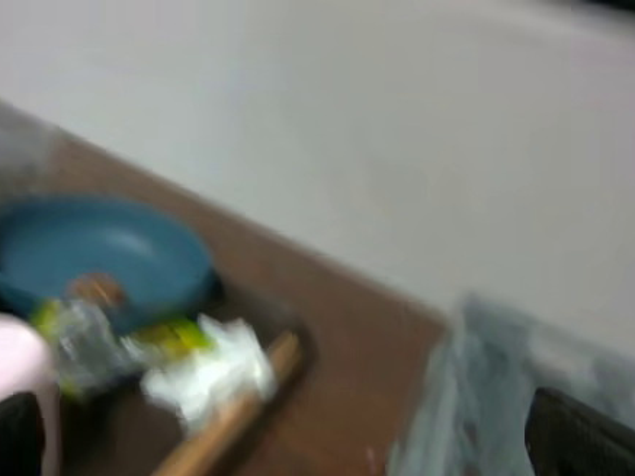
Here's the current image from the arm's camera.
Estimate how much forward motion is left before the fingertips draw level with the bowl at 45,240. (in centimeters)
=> Estimated 34.9 centimeters.
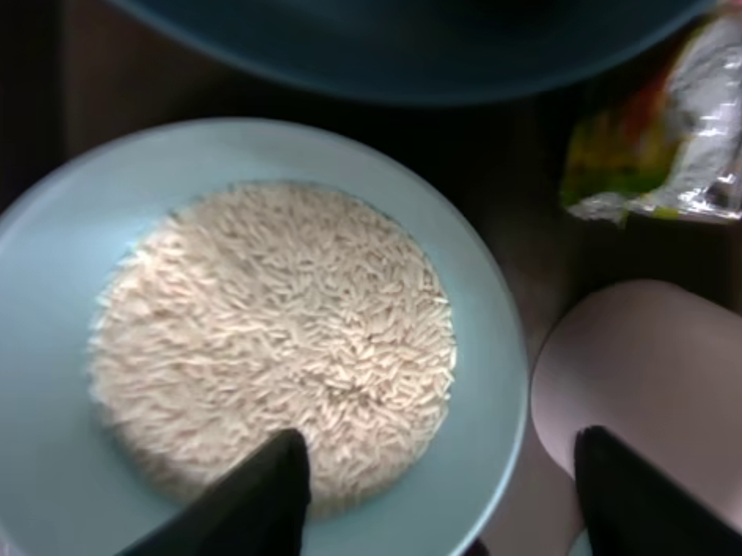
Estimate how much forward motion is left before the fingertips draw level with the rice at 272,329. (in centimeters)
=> Estimated 4.7 centimeters.
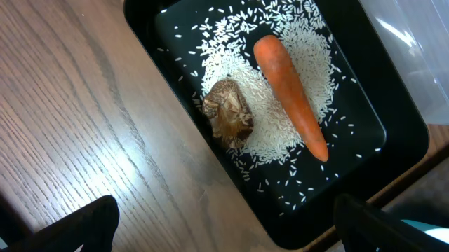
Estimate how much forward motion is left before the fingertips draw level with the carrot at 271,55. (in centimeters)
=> Estimated 14.4 centimeters.
